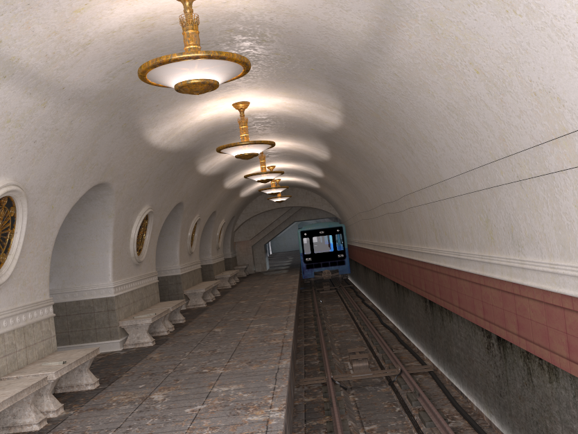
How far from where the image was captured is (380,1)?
16.6 ft

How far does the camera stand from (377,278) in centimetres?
1951

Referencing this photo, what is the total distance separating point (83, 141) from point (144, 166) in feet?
9.89

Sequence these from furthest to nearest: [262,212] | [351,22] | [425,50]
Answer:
[262,212], [351,22], [425,50]

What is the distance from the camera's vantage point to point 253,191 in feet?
85.6

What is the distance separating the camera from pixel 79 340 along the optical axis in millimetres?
11028

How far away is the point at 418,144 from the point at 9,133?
4.91 m

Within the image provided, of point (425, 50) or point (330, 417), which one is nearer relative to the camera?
point (425, 50)

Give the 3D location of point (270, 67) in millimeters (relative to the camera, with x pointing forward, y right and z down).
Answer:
(8243, -245, -1992)

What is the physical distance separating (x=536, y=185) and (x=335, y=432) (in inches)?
174

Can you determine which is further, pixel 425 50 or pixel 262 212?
pixel 262 212

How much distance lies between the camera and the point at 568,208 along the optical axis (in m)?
4.66

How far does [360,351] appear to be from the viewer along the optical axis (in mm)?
12689

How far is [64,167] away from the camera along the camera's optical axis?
25.9ft

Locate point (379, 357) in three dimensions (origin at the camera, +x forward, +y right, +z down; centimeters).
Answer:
(1274, 188, 292)

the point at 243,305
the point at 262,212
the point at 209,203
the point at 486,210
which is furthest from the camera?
the point at 262,212

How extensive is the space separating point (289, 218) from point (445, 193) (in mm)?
23976

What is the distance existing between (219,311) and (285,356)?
274 inches

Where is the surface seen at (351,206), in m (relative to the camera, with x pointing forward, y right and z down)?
(21.67, 2.19, -0.35)

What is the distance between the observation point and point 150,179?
11.8 m

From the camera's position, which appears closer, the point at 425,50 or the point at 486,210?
the point at 425,50

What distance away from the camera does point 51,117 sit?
6767mm

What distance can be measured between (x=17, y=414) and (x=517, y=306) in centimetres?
527
